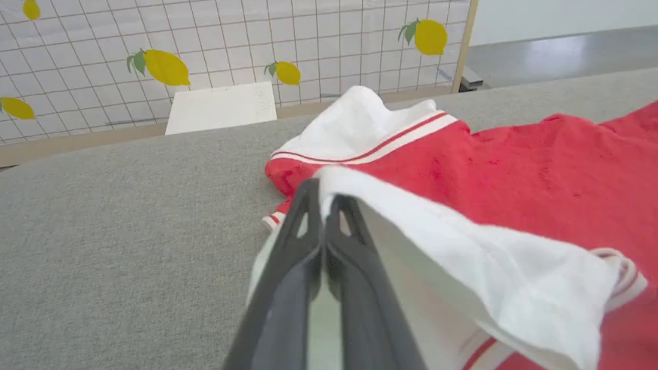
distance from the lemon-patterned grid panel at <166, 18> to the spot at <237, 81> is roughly 19.3 cm
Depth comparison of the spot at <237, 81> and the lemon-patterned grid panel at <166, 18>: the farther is the spot at <237, 81>.
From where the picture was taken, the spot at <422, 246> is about 10.4 cm away.
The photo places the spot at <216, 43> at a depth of 74.3 cm.
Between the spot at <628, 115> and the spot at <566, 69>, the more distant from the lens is the spot at <566, 69>.
